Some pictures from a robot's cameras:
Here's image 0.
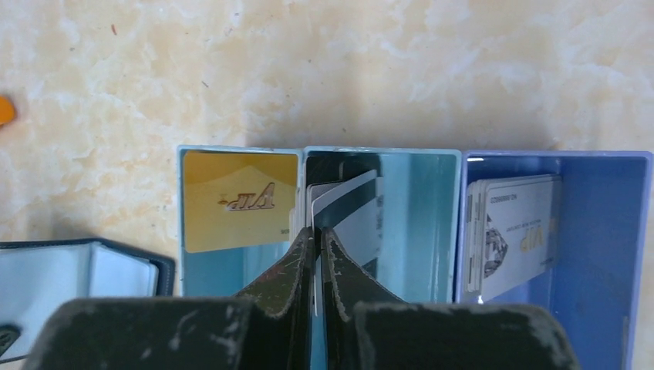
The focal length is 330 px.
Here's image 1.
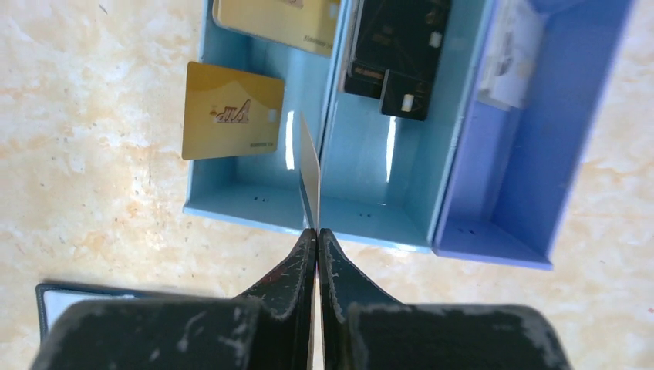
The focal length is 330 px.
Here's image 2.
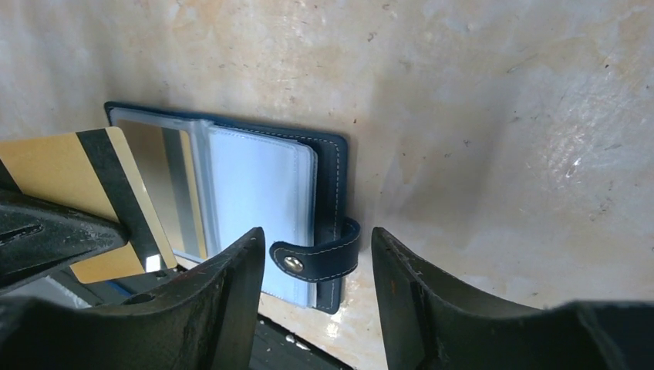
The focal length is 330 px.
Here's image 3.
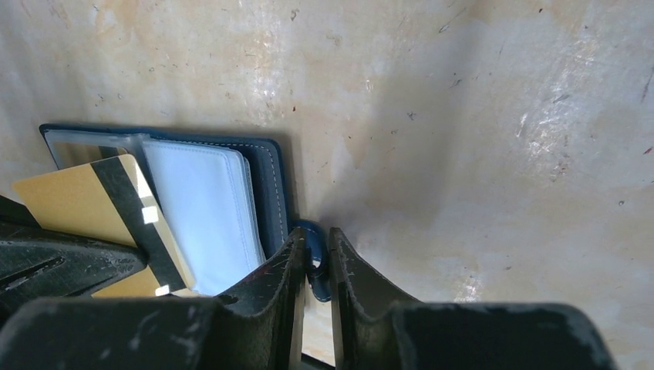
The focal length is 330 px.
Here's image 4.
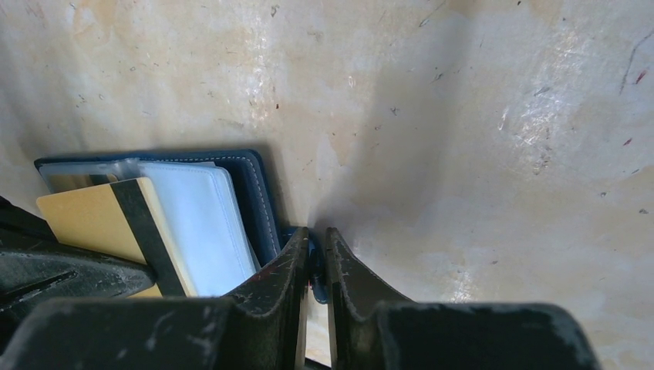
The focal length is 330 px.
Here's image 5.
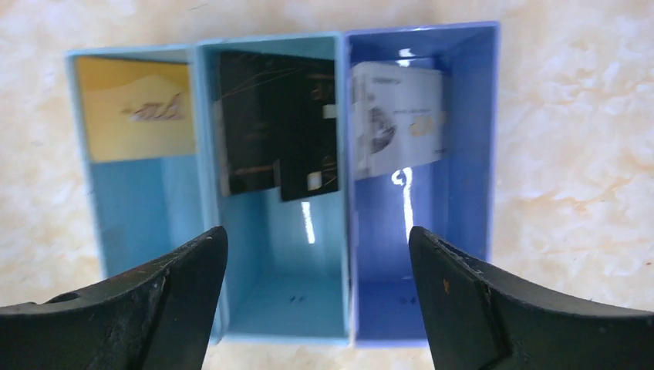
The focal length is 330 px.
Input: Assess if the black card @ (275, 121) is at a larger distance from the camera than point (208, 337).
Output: yes
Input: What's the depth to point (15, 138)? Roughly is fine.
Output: 10 in
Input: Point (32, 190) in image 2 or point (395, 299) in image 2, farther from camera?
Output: point (32, 190) in image 2
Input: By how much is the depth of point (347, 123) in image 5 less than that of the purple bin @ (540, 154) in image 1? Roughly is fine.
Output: 2 in
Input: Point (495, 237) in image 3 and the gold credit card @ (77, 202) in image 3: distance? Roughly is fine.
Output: 8 in
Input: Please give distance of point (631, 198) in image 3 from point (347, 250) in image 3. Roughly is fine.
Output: 4 in
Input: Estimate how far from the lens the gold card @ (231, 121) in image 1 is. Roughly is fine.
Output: 8 in
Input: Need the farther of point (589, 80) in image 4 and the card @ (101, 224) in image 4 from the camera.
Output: the card @ (101, 224) in image 4
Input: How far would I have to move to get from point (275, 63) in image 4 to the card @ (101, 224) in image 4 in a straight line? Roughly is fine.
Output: 5 in
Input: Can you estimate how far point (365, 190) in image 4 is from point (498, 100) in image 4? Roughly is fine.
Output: 2 in
